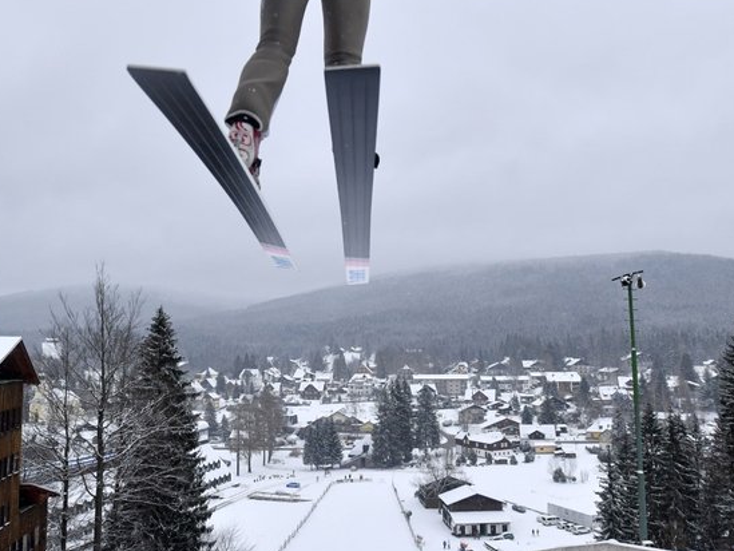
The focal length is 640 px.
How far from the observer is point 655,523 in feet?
96.4

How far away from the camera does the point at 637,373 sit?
1478 centimetres

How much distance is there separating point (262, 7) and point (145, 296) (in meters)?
13.9

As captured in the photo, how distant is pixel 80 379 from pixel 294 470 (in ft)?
223

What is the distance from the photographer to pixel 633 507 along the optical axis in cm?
2983

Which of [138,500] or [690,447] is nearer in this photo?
[138,500]

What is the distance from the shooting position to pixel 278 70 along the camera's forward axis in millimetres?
3674

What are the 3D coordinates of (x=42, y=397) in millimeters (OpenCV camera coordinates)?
(-8649, 3209, 16637)

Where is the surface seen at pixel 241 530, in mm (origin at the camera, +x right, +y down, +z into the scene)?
(-7621, 15131, 38311)

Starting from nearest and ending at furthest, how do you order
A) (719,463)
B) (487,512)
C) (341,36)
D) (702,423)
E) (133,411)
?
(341,36) → (133,411) → (719,463) → (487,512) → (702,423)

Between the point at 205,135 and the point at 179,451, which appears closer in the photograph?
the point at 205,135

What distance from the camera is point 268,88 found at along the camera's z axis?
3663mm

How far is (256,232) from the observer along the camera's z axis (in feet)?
16.8

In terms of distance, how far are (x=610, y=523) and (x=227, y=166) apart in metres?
33.8

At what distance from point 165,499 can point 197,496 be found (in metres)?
1.08

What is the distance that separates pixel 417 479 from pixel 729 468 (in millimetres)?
43289

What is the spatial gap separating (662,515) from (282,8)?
32039 millimetres

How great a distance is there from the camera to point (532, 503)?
50615 mm

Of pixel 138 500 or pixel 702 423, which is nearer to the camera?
pixel 138 500

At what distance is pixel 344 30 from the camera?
3756 millimetres

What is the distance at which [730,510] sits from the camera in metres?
25.8

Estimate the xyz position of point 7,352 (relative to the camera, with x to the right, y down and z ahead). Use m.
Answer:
(-7.83, 1.64, 13.54)

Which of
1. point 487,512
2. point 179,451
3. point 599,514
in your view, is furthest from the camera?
point 487,512
